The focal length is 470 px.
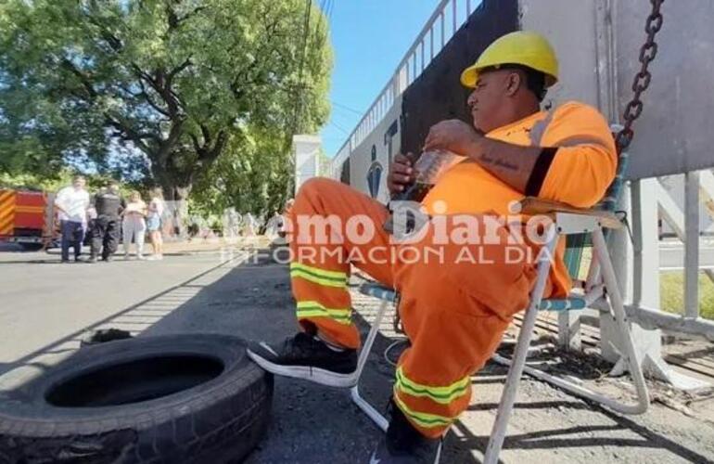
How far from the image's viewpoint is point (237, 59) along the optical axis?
16297 millimetres

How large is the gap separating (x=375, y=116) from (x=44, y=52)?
1395 centimetres

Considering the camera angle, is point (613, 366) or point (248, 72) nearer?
point (613, 366)

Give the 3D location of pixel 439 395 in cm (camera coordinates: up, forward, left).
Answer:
(-41, 118, -21)

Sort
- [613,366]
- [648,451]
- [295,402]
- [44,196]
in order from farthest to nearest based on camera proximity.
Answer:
[44,196], [613,366], [295,402], [648,451]

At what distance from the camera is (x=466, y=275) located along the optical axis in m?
1.10

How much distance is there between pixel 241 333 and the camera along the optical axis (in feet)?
10.7

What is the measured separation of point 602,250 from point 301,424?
4.15 ft

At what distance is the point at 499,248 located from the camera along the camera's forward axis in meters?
1.16

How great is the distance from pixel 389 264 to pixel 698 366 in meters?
2.04

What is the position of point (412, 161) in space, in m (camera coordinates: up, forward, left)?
(0.26, 1.72, -0.20)

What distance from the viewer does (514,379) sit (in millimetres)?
1163

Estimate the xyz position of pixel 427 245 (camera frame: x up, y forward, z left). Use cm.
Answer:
(-3, 118, -18)

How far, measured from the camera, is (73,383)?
5.57ft

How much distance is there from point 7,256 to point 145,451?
12.4 m

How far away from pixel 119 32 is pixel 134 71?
1348mm

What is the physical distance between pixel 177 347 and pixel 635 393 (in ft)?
6.66

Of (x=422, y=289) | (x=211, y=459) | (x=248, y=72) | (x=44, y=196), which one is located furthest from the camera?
(x=248, y=72)

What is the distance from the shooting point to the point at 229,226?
2362cm

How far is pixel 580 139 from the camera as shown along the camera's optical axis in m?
1.21

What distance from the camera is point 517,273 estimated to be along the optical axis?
1.16 m

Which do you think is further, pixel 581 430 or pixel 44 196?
pixel 44 196

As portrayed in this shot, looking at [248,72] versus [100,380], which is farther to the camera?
[248,72]
